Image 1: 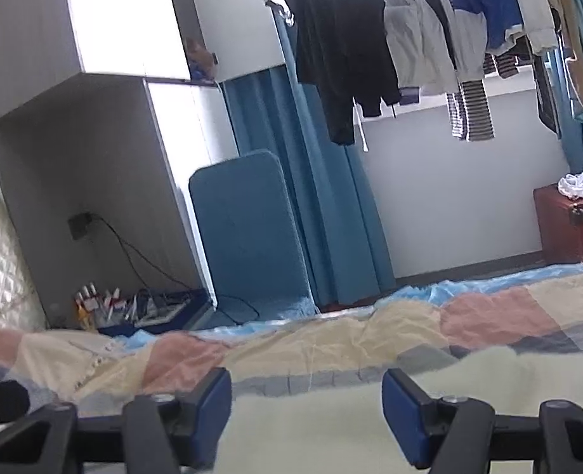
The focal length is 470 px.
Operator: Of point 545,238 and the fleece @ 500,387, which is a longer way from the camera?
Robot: point 545,238
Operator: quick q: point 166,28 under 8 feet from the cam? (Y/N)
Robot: Y
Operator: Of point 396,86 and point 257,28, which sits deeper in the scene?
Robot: point 257,28
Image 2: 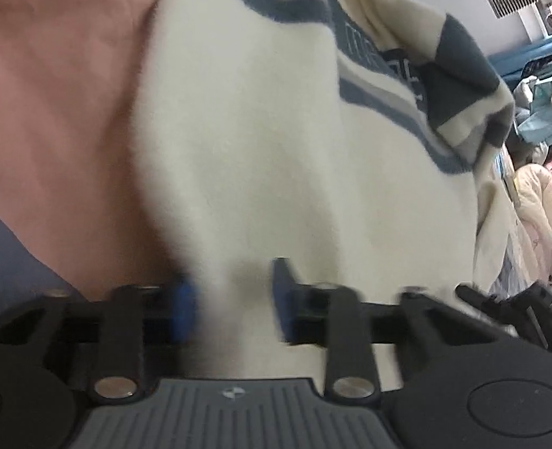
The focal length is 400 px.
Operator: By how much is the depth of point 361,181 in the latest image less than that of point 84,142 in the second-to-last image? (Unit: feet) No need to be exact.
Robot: 4
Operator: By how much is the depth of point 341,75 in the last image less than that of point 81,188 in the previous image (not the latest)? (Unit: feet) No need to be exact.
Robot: 4
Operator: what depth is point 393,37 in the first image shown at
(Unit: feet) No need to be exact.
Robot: 5
